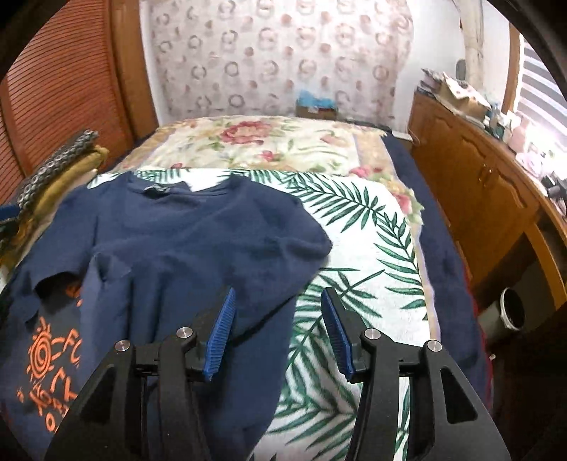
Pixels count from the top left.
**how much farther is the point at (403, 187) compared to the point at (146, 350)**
by 24.2 in

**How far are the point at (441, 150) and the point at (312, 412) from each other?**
About 65.4 in.

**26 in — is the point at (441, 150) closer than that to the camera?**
nope

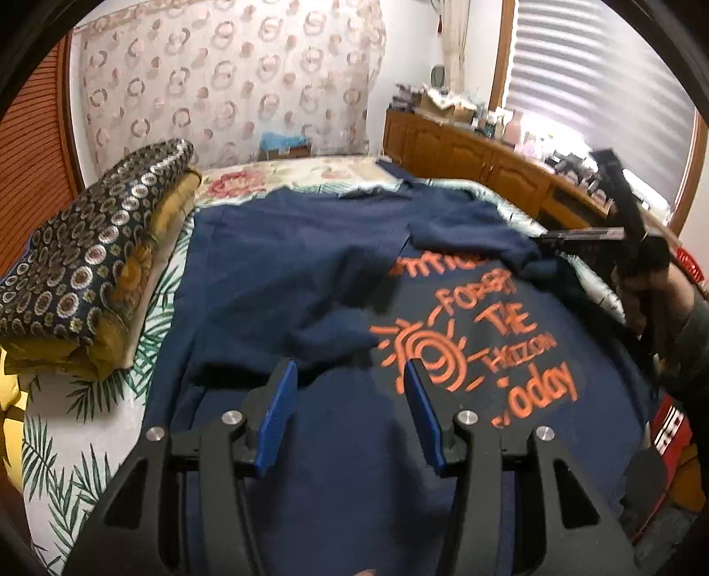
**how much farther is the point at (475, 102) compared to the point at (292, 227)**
by 47.6 in

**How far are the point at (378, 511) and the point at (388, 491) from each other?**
About 0.5 in.

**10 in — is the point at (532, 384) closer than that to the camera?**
yep

